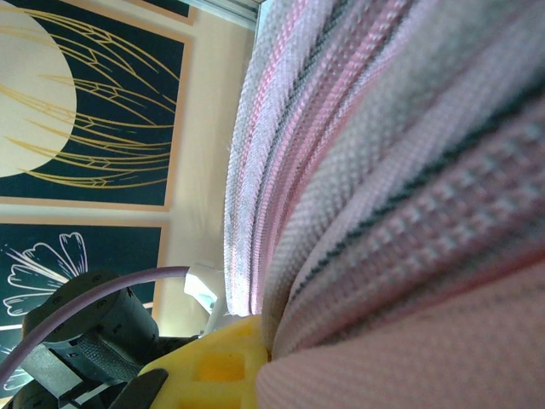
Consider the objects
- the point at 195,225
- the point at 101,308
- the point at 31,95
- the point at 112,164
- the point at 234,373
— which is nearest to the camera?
the point at 234,373

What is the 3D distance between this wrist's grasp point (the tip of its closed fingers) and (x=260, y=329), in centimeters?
1.6

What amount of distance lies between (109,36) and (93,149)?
0.187 meters

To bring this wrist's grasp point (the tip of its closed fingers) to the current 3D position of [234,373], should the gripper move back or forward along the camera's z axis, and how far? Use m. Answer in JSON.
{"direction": "back", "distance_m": 0.022}

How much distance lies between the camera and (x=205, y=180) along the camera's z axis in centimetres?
68.7

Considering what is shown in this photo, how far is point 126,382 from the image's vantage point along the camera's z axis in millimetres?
230

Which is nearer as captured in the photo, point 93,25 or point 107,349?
point 107,349

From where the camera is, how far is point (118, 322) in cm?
21.1

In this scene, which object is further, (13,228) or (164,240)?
(164,240)

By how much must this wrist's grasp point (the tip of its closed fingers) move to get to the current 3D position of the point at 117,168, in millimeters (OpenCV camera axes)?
(-276, -105, 501)

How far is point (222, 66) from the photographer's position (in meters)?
0.656

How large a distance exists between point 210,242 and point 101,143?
287 millimetres

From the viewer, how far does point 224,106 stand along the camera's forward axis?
2.213 feet

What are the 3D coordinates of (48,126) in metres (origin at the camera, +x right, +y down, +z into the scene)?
(-0.353, -0.129, 0.527)

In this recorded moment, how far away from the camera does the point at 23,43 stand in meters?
0.490

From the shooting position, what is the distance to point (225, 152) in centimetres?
69.7

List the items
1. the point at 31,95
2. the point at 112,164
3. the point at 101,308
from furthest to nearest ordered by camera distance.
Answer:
the point at 112,164 > the point at 31,95 > the point at 101,308

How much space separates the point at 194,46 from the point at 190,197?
28.5 cm

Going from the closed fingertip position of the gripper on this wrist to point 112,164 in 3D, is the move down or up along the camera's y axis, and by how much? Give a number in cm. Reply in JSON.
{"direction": "up", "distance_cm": 11.0}

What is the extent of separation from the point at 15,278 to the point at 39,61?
34.5cm

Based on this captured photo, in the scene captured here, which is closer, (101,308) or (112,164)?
(101,308)

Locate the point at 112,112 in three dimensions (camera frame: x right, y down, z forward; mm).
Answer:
(-272, -164, 571)

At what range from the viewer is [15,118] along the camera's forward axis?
503 millimetres

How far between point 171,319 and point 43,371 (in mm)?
530

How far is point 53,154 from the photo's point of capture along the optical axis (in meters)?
0.538

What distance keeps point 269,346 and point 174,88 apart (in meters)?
0.627

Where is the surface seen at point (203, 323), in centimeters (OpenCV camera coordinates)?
(-15.6, 25.9, 75.5)
